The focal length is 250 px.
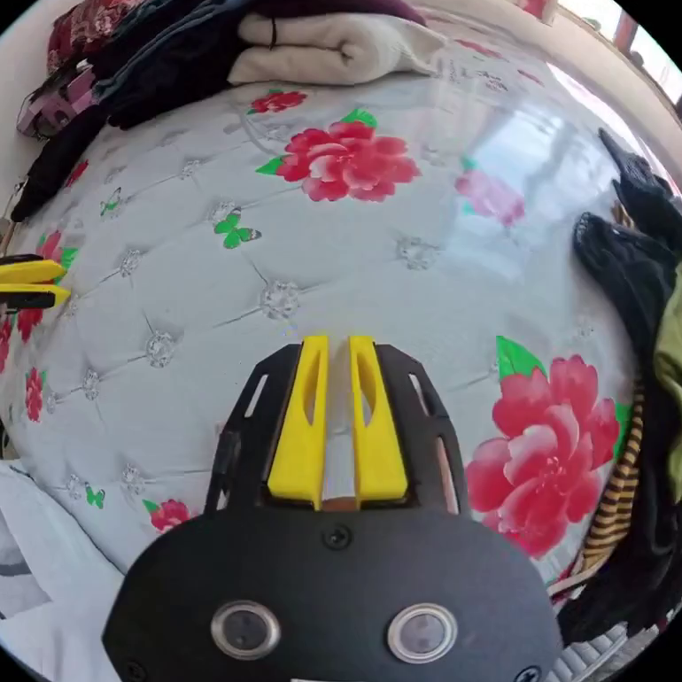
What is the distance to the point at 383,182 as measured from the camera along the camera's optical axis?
0.25 meters

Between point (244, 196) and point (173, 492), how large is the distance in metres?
0.34

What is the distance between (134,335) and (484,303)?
1.246 feet

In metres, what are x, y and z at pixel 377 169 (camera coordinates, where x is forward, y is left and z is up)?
(0.255, -0.047, 0.203)

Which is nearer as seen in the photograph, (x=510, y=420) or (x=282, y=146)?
(x=510, y=420)

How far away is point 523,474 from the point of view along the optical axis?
0.19 m

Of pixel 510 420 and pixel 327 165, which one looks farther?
pixel 327 165

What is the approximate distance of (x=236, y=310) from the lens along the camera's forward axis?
0.23 m

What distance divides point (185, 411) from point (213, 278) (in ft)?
0.46

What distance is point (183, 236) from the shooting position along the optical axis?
24.6 centimetres

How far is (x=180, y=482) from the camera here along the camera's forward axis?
193mm

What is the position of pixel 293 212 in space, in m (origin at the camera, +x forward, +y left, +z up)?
(0.246, 0.050, 0.140)

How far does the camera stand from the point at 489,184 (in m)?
0.25

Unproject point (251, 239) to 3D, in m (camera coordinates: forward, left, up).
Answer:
(0.241, 0.094, 0.108)

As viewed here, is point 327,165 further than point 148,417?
Yes

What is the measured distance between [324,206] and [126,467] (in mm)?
372

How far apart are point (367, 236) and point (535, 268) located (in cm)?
19.7

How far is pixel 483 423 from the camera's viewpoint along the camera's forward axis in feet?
0.66

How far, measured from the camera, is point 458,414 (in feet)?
0.67

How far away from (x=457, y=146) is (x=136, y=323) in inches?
18.61

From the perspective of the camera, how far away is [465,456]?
197 mm
